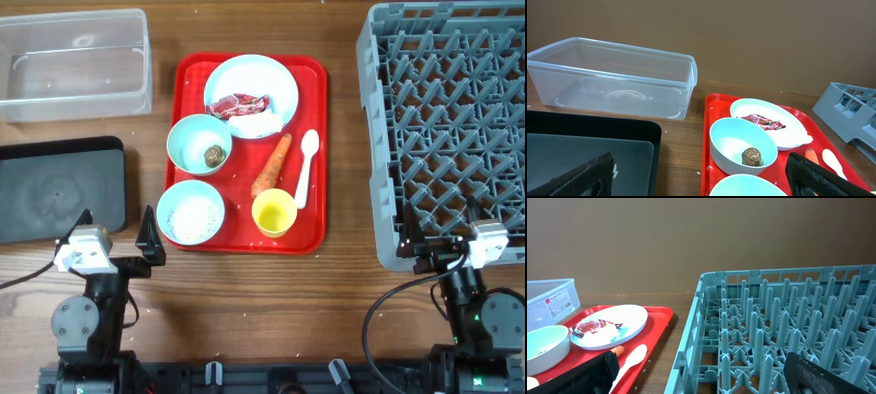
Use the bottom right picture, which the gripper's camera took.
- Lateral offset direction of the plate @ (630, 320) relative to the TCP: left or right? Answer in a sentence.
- In this image, the plate @ (630, 320) sits on the gripper's left.
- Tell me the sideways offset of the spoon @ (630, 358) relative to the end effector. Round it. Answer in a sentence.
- Measured left/right from the fingertips, the spoon @ (630, 358) sits 14cm to the left.
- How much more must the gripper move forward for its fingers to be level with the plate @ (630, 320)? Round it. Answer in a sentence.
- Only counting the approach direction, the plate @ (630, 320) is forward of the fingertip plane by 33cm.
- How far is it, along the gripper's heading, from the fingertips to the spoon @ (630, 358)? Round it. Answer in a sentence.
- The approach depth from the fingertips to the spoon @ (630, 358) is about 19cm.
